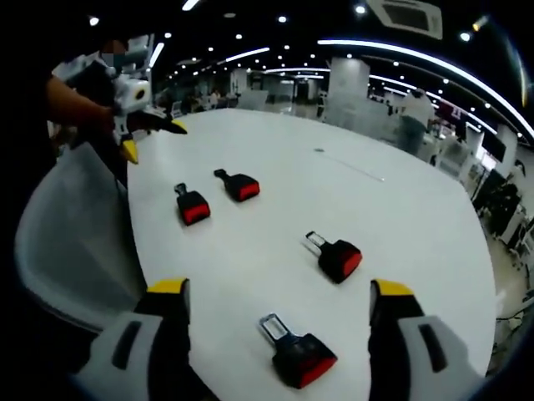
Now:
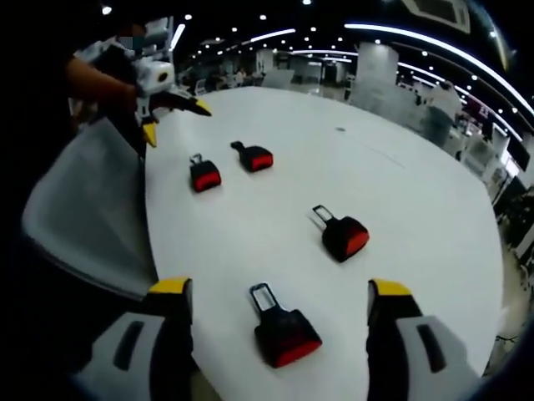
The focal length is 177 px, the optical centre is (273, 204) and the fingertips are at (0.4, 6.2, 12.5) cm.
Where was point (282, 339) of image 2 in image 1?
[301, 362]
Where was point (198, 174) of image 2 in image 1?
[186, 205]
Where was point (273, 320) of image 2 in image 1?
[288, 346]
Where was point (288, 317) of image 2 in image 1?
[302, 342]
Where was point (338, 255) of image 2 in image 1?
[335, 277]
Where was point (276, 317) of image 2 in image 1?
[290, 343]
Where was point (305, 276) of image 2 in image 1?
[308, 301]
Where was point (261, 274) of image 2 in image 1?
[266, 304]
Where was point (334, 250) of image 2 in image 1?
[331, 272]
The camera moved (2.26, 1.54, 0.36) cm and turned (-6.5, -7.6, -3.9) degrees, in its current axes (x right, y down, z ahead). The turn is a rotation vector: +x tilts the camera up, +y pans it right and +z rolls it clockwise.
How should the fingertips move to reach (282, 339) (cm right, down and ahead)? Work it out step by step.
In image 1: (301, 362)
Lens distortion: too large to triangulate
Estimated depth ~ 11.3 cm
Right of the camera ~ 0.8 cm
Down from the camera ~ 11.0 cm
From the fingertips = (right, down, depth) - fingertips = (0.8, 11.0, 11.3) - (0.4, 6.2, 12.5) = (0.4, 4.8, -1.2) cm
Between the fingers? no
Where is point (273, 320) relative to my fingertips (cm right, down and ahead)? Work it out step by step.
In image 1: (288, 346)
Lens distortion: large, but it mostly cancels out here
With the camera's turn undone = (288, 346) rotated by (6.5, 7.6, 3.9) degrees = (301, 319)
Parallax in x = 301 - 273 = 28 px
Pixels from centre = 301 - 273 = 28 px
Depth = (focal length * move right - pixels from centre * move ahead) / parallax = (177 * 2.26 - 28 * 0.36) / 28 = (400.02 - 10.08) / 28 = 389.94 / 28 = 13.9 cm
Right of the camera ~ 0.0 cm
Down from the camera ~ 10.7 cm
From the fingertips = (right, down, depth) - fingertips = (0.0, 10.7, 13.9) - (0.4, 6.2, 12.5) = (-0.4, 4.5, 1.4) cm
Between the fingers? no
